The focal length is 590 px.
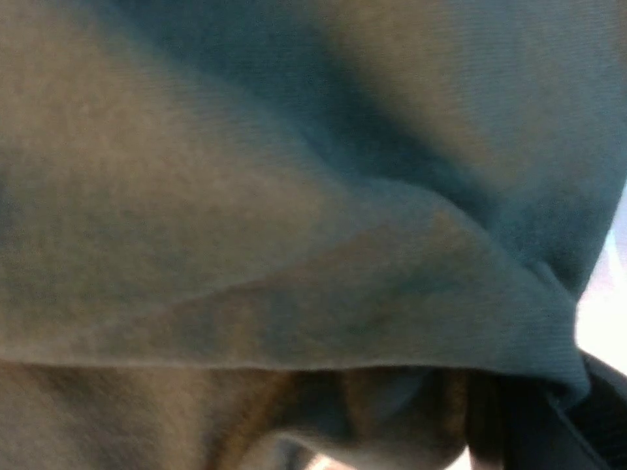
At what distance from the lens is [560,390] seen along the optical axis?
3.94 inches

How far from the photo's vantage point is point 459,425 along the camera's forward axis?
0.12 m

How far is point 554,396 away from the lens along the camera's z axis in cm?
9.9

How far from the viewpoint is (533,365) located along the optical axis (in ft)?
0.31

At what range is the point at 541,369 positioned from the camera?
94mm

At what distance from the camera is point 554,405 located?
0.307 ft
